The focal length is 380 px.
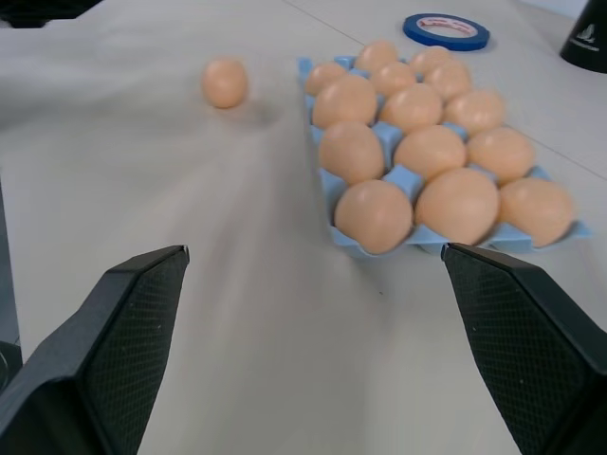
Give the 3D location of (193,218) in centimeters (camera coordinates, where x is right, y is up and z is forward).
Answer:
(-6.7, 0.6, 23.8)

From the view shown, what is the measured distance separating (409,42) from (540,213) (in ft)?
1.28

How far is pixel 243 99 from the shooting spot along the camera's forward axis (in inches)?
12.99

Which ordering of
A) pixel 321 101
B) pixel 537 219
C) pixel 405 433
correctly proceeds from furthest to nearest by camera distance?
pixel 321 101, pixel 537 219, pixel 405 433

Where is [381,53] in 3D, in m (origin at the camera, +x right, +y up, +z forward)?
(0.074, 0.155, 0.332)

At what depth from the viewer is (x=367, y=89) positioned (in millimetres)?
262

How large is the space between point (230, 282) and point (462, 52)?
45.4 cm

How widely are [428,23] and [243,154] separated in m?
0.41

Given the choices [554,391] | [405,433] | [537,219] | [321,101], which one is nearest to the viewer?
[554,391]

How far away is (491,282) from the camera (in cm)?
7.9

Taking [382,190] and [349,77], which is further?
[349,77]

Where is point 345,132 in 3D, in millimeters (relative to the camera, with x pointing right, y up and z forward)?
(29, 59, 231)

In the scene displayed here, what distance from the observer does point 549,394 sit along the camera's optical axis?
62mm

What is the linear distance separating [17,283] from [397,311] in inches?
7.99

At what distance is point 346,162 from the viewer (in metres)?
0.23

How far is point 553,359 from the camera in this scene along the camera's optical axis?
61 millimetres

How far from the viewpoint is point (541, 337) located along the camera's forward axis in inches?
2.52

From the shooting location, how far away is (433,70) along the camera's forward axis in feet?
1.02

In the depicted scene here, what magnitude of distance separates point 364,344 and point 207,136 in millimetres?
218

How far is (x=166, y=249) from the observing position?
0.314 ft

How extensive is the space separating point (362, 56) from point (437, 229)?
208 mm

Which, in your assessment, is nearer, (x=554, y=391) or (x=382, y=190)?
(x=554, y=391)

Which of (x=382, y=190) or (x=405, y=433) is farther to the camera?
(x=382, y=190)
